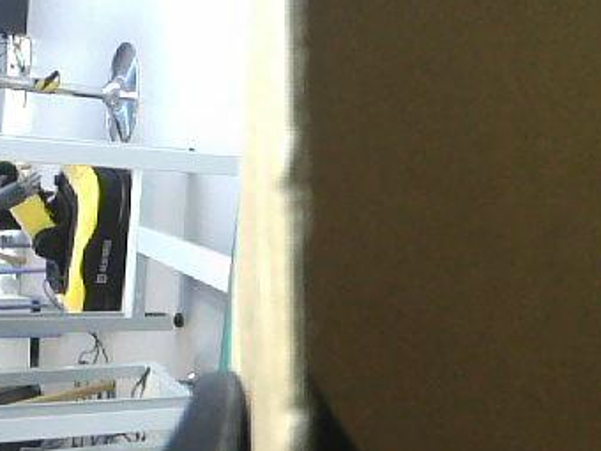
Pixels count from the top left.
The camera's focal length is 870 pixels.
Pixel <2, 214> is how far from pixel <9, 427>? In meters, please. 1.648 meters
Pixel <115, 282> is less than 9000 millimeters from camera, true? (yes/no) yes
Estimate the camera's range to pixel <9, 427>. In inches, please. 78.0 inches
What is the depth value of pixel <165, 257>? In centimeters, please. 334.9 centimeters
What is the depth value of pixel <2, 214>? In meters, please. 3.457 meters
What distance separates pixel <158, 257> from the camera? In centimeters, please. 338.9 centimeters
